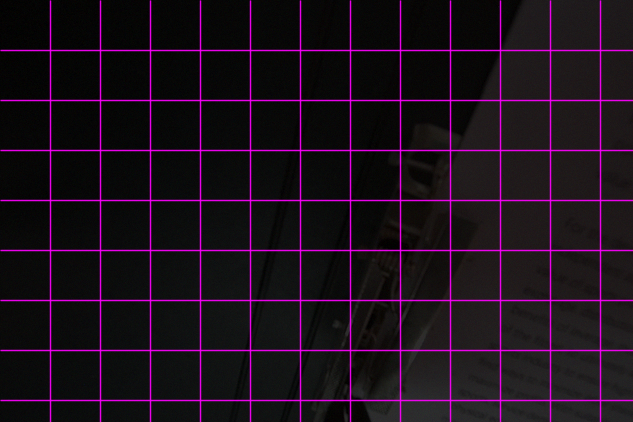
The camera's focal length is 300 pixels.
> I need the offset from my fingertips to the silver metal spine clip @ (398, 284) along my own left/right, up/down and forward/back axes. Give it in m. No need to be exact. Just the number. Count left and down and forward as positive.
[-0.02, -0.04, +0.01]
